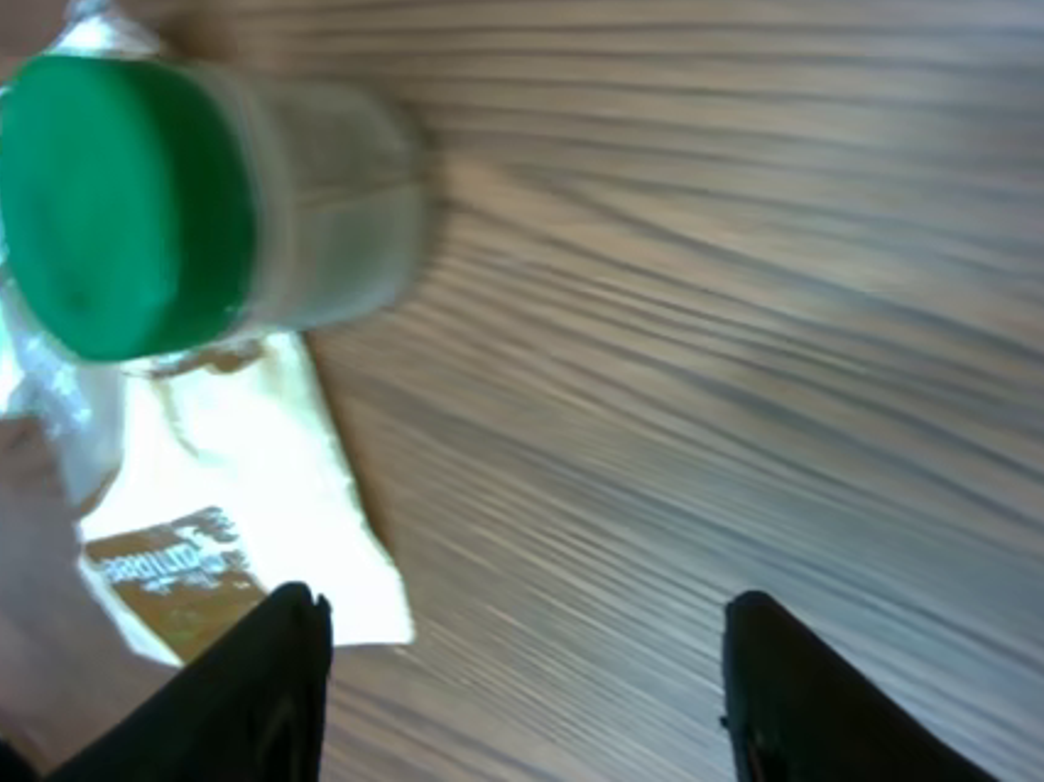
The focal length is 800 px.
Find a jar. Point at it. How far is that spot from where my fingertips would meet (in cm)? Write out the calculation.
Where the fingertips would meet: pixel (542, 629), depth: about 9.5 cm
Jar: pixel (211, 189), depth: about 15.7 cm
Ahead = object depth - fingertip depth = 15.7 - 9.5 = 6.2 cm
Right of the fingertips: about -6.6 cm
Down from the fingertips: about -6.4 cm
Straight-line distance = sqrt(ahead^2 + right^2 + down^2) = sqrt(6.2^2 + (-6.6)^2 + (-6.4)^2) = 11.1 cm
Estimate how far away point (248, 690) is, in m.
0.07
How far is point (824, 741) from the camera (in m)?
0.06
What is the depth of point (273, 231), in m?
0.17
